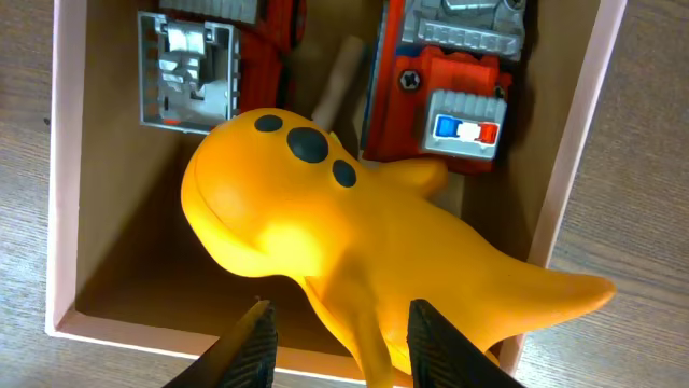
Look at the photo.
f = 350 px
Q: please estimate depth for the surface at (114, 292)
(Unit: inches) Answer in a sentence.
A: From the lens, the surface at (114, 292) is about 6.5 in away.
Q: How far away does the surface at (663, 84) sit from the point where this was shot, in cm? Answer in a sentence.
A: In camera coordinates, the surface at (663, 84) has a depth of 22.0 cm.
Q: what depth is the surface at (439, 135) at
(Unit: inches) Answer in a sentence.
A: The range from the camera to the surface at (439, 135) is 5.5 in.
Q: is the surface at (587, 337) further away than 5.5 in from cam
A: yes
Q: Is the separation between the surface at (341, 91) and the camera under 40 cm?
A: yes
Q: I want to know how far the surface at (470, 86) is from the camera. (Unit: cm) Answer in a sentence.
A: In this image, the depth of the surface at (470, 86) is roughly 14.9 cm.
